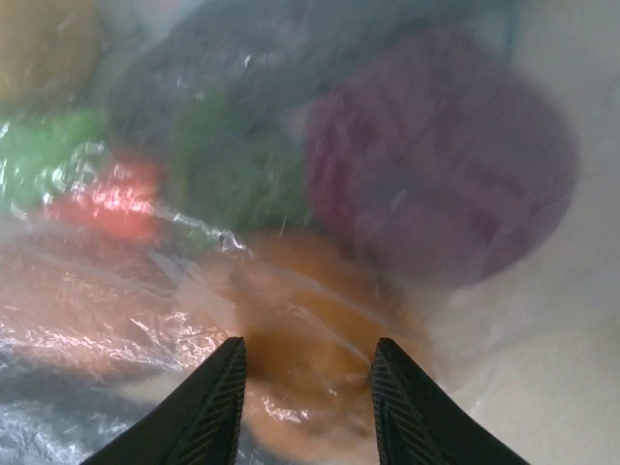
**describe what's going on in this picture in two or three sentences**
a few colorful, rounded items that look like fruit or veggies are seen through a clear, wrinkled plastic film, so everything is hazy. there's a big purple one, an orange one in the middle, and some green, red and brownish shapes on the left. two black ridged gripper fingers poke in from the bottom edge.

**I need to know if the spot at 252,319 is closer than 0.2 m to the camera. Reply YES or NO.**
YES

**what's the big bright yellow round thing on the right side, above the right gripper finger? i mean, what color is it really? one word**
purple

**How far away from the viewer does the spot at 485,30 sit? Use m.**
0.111

**How long would a straight line from the spot at 252,319 to the purple ball at 441,160 be? Use m.**
0.080

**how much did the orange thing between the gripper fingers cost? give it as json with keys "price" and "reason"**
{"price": null, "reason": "can't tell the price from a photo"}

